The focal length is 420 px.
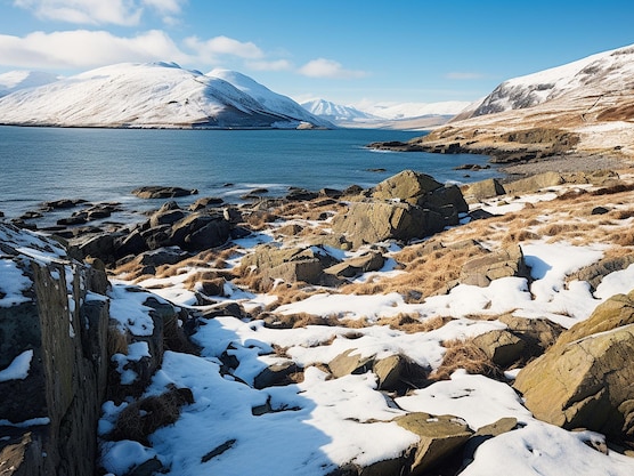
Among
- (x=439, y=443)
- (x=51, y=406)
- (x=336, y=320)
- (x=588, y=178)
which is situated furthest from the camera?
(x=588, y=178)

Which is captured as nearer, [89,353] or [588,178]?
[89,353]

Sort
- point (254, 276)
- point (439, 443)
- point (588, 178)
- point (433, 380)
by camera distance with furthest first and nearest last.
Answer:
point (588, 178), point (254, 276), point (433, 380), point (439, 443)

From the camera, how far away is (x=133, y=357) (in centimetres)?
848

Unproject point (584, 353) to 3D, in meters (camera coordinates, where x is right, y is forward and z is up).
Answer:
(4.66, 7.29, -2.01)

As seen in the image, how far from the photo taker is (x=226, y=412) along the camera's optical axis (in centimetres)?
810

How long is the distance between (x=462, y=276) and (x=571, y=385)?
773 centimetres

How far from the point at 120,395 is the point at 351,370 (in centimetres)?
481

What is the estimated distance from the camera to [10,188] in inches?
1943

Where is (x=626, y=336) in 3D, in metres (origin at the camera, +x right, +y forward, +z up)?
(5.34, 7.20, -1.69)

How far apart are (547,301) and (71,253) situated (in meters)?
14.2

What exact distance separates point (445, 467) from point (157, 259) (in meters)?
20.6

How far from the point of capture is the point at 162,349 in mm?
9889

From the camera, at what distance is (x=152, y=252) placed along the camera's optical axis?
24.7m

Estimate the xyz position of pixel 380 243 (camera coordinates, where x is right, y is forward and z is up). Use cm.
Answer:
(336, 2227, -30)

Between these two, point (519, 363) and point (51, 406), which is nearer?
point (51, 406)

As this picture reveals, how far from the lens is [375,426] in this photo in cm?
682

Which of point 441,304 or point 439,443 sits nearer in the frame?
point 439,443

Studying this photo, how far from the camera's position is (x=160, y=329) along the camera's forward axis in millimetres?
10109

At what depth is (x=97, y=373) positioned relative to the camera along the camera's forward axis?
7.21 m

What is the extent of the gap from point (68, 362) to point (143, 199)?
43804 millimetres

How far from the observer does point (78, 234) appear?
3177 cm

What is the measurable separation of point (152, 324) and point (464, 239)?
15188 millimetres
